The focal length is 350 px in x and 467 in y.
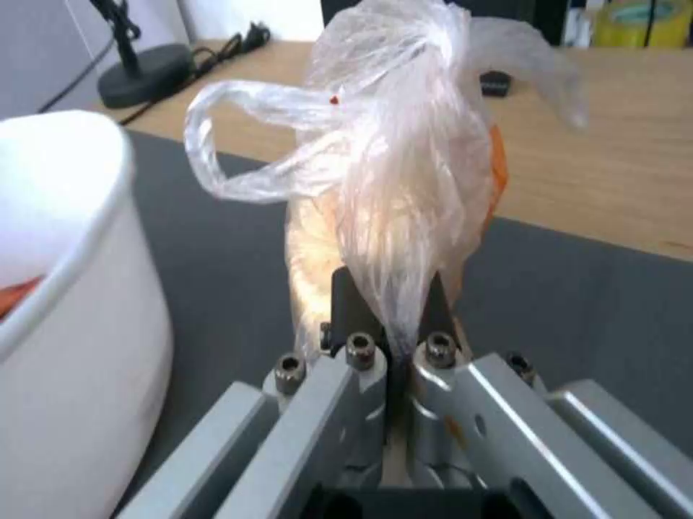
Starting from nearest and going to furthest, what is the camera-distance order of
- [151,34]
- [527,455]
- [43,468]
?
[527,455] → [43,468] → [151,34]

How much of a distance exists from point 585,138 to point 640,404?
0.599 ft

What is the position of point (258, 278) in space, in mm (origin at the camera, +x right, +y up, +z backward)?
(-61, -8, -247)

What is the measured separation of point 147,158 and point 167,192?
8.4 centimetres

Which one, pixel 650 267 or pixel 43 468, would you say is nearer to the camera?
pixel 43 468

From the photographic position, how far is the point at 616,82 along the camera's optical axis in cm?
31.9

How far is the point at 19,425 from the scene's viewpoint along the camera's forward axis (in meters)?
0.106

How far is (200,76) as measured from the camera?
544 millimetres

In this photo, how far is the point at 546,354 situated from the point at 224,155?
12.63 inches

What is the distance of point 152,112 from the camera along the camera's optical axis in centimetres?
48.5

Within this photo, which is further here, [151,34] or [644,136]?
[151,34]

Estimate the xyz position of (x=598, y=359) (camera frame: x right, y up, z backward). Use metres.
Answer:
(0.122, -0.035, -0.170)

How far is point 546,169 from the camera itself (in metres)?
0.263

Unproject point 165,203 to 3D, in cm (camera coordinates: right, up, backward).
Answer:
(-17.0, 4.2, -33.1)

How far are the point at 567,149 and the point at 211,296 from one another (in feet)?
0.917

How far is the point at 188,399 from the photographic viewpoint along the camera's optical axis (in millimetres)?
200

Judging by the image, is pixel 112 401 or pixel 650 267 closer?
pixel 112 401

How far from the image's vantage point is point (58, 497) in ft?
0.416

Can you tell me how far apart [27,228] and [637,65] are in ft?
1.686

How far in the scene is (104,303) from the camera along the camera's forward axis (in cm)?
13.7

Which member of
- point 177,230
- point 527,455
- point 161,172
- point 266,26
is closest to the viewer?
point 527,455

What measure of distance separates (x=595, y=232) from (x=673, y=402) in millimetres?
89

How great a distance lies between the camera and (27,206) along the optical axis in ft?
0.765
